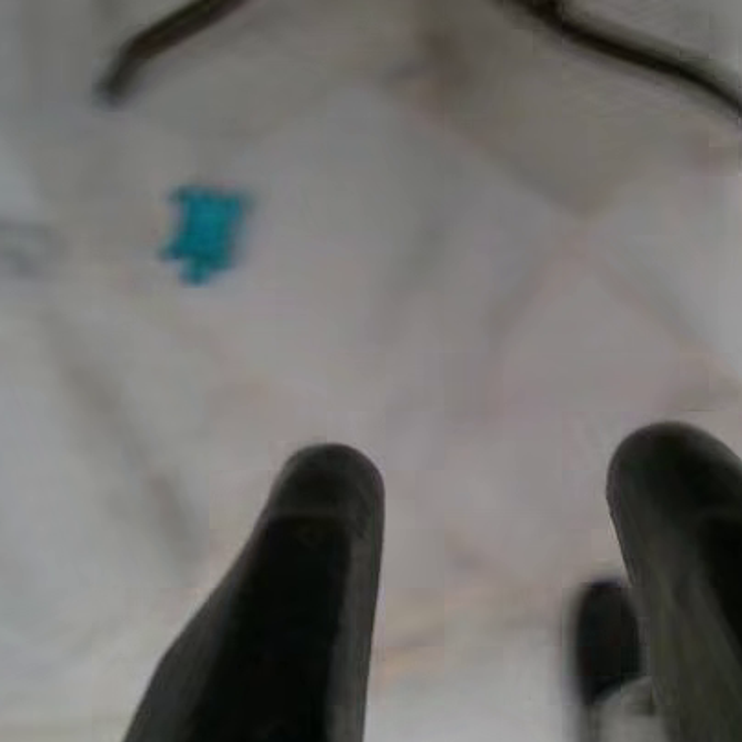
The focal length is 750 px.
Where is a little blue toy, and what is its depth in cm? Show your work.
Position in the image: (210, 219)
Endpoints: (196, 283), (212, 189)
Size in the image = sqrt((212 - 196)^2 + (283 - 189)^2) = 95 px
Physical size ≈ 9.2 cm
Depth = focal length * physical size / size in the image = 750 * 9.2 / 95 = 72.6 cm
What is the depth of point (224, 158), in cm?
72.6
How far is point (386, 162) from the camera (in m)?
0.725
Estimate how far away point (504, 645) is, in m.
0.612
